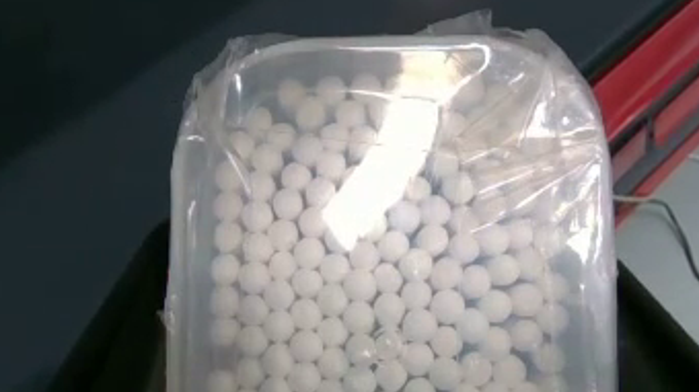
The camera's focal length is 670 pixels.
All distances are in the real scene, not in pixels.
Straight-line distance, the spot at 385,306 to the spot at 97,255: 214mm.
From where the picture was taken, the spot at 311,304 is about 112mm away.
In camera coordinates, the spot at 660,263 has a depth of 1277mm.
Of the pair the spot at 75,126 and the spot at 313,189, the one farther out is the spot at 75,126.
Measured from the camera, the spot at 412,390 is 109mm away.
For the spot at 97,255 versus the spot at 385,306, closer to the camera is the spot at 385,306.
